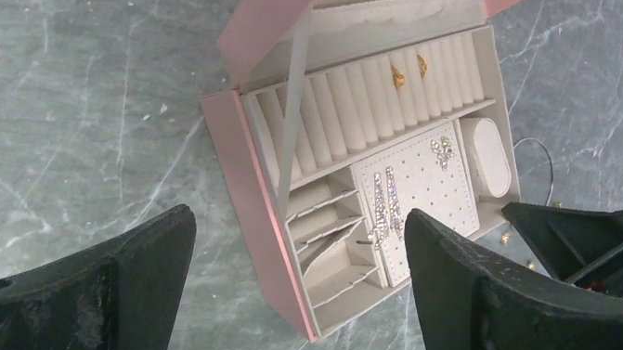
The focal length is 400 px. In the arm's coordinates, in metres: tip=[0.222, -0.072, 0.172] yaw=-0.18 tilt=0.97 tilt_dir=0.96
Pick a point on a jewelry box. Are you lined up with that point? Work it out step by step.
Jewelry box: at (357, 124)
Where the gripper would land if lowered straight down: (186, 178)
Offset right in the image ≈ 0.099 m
Offset up in the image ≈ 0.039 m
Image right, in the arm's axes = (cos(yaw), sin(yaw)) = (cos(-0.18), sin(-0.18)) = (0.984, -0.179)
Image up, in the arm's axes = (-sin(yaw), cos(yaw)) = (0.179, 0.984)
Move = offset right * image right + offset up * image up = 0.099 * (0.984, -0.179) + 0.039 * (0.179, 0.984) = (0.104, 0.021) m
Goal = tip + move = (0.222, -0.072) + (0.104, 0.021) = (0.326, -0.051) m
Length of the move = sqrt(0.104^2 + 0.021^2) = 0.106 m
Lined up (within 0.02 m)? 0.106 >= 0.02, so no
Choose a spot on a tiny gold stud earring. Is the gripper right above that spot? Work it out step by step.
Tiny gold stud earring: at (398, 78)
Where the gripper would land if lowered straight down: (186, 178)
Offset right in the image ≈ 0.137 m
Offset up in the image ≈ 0.076 m
Image right, in the arm's axes = (cos(yaw), sin(yaw)) = (cos(-0.18), sin(-0.18)) = (0.984, -0.179)
Image up, in the arm's axes = (-sin(yaw), cos(yaw)) = (0.179, 0.984)
Move = offset right * image right + offset up * image up = 0.137 * (0.984, -0.179) + 0.076 * (0.179, 0.984) = (0.148, 0.050) m
Goal = tip + move = (0.222, -0.072) + (0.148, 0.050) = (0.370, -0.022) m
Length of the move = sqrt(0.148^2 + 0.050^2) = 0.156 m
Lined up (within 0.02 m)? 0.156 >= 0.02, so no
